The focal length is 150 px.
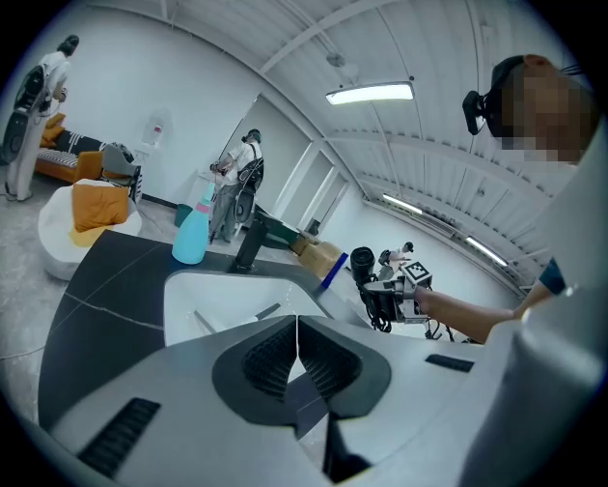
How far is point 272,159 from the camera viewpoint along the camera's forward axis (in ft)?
9.645

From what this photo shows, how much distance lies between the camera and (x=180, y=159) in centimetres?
180.5

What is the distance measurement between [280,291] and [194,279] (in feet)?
0.998

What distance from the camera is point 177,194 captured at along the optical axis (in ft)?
6.711

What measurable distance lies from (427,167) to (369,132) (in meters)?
1.341

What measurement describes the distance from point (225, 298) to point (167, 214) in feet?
8.205

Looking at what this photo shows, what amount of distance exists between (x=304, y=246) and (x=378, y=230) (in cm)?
313.2

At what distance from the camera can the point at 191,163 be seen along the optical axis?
77.20 inches

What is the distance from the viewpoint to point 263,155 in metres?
2.766

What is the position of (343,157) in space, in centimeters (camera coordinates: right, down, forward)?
(108.8, -235.4, 362.5)

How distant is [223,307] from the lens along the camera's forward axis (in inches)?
14.91

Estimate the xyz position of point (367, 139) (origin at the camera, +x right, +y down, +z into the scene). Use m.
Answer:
(1.223, -1.985, 2.332)

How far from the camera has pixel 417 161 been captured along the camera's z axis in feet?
7.399

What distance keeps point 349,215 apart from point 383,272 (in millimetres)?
2547

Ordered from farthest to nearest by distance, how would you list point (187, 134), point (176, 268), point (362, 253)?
point (187, 134) > point (362, 253) > point (176, 268)

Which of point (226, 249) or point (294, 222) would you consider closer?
point (226, 249)

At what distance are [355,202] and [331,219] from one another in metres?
1.267

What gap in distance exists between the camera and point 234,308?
15.81 inches

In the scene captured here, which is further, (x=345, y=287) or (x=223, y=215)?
(x=345, y=287)

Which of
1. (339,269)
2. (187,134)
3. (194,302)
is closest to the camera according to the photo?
(194,302)

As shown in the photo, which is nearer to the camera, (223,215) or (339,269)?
(339,269)

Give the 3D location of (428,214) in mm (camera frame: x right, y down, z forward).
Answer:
(3596, -816, 3481)

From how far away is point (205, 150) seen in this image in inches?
78.47
